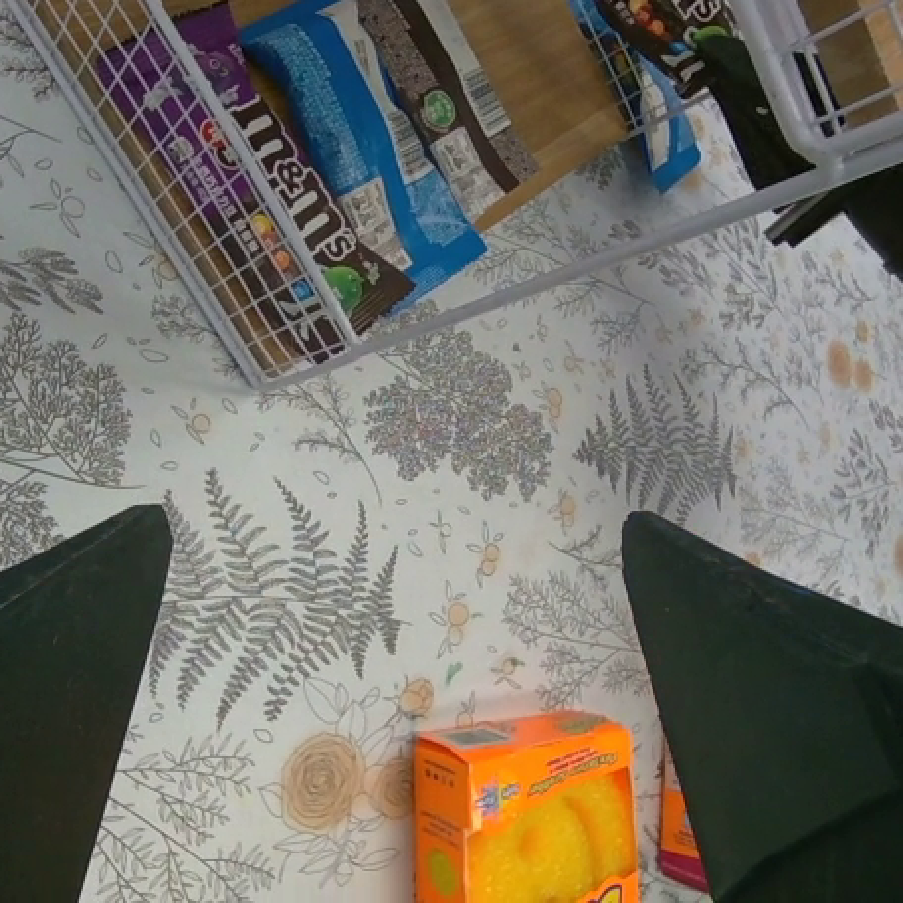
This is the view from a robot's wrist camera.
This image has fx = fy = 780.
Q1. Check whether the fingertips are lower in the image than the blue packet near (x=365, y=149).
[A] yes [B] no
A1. [A] yes

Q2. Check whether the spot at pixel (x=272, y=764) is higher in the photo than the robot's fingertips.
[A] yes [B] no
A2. [B] no

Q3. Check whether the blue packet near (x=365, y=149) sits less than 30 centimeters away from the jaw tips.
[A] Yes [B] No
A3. [A] Yes

